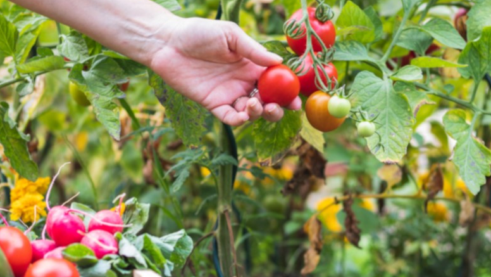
lens-to-green leaf at pixel x=385, y=115 distance	1.16 metres.
the green leaf at pixel x=385, y=115 to the surface at x=100, y=83 dist	0.35 metres.
viewer distance to the surface at x=102, y=32	1.21 metres.
the surface at x=111, y=87 / the surface at x=102, y=32 distance	0.07 metres.
the surface at x=111, y=87 camera range	1.23 metres.
the surface at x=386, y=130 z distance from camera	1.15 metres.
the surface at x=100, y=83 depth (from camera)	1.23 metres.
